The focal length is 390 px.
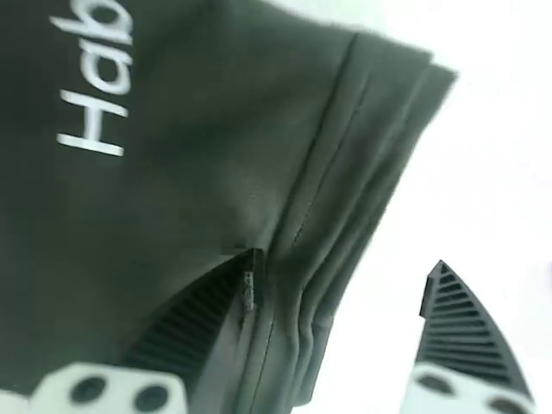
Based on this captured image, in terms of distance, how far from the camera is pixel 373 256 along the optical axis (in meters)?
0.158

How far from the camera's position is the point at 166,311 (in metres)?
0.097

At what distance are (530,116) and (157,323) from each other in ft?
0.440

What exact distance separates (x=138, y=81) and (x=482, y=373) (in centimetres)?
12.5

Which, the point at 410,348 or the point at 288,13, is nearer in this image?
the point at 288,13

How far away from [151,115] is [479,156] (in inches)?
4.53

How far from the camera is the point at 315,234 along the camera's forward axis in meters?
0.149

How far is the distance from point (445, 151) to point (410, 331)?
83 millimetres

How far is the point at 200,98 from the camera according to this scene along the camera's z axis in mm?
129

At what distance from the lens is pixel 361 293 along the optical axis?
0.167m

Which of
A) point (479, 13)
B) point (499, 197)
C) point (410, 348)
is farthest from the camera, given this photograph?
point (410, 348)

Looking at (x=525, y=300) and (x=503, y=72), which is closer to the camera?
(x=503, y=72)

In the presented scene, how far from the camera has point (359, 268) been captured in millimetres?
160

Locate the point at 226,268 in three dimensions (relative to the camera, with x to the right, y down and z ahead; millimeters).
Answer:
(-18, 19, 118)

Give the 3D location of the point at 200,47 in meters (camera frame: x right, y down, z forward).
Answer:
(-0.027, -0.051, 0.123)

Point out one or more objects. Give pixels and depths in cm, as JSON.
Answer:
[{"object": "black shirt", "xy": [172, 172], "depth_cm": 13.6}]

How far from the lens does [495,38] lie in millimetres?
123

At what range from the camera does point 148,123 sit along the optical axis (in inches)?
5.15
